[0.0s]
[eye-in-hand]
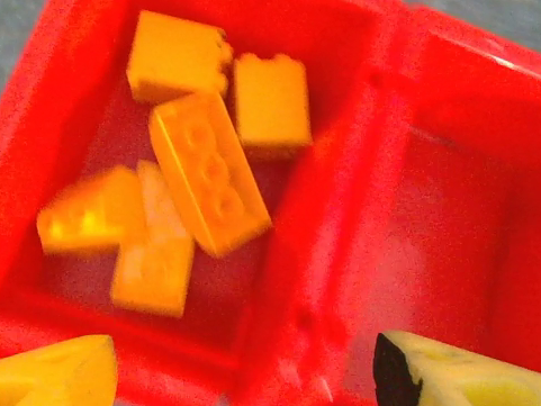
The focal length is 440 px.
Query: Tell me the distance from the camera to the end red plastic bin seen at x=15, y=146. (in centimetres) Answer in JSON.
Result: {"value_cm": 13.7}
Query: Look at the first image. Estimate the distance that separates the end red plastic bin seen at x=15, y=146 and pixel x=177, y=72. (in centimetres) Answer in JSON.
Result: {"value_cm": 7.8}
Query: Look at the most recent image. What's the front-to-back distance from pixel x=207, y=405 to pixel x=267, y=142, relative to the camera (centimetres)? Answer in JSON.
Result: {"value_cm": 2.9}
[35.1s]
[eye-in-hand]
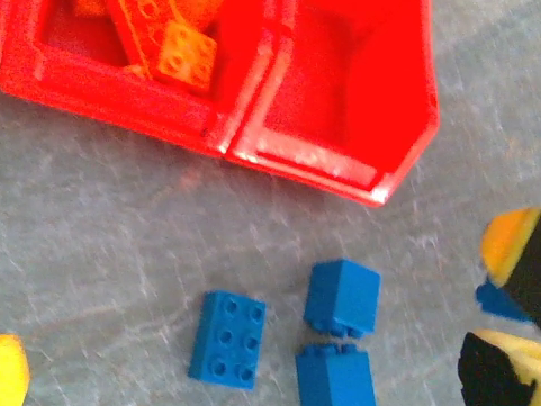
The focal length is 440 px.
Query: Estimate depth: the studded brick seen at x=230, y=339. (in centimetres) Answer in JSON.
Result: {"value_cm": 23.9}
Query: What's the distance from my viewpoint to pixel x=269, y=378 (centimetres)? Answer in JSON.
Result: {"value_cm": 26.9}
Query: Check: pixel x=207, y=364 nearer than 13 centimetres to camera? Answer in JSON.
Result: {"value": false}
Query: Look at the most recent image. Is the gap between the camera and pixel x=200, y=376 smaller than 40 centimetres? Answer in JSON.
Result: {"value": true}
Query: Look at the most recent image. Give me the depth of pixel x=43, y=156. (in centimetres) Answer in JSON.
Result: {"value_cm": 23.0}
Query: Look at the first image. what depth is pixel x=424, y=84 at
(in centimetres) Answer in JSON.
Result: {"value_cm": 20.0}
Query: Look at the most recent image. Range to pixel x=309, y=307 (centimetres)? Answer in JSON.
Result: {"value_cm": 28.9}
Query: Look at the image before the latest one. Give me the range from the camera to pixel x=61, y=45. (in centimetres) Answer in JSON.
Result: {"value_cm": 14.2}
